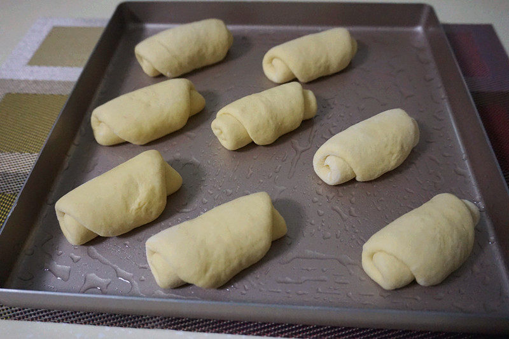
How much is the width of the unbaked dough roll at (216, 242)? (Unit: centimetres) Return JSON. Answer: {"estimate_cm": 4.4}
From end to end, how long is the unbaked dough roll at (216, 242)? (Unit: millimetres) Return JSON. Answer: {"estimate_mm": 88}
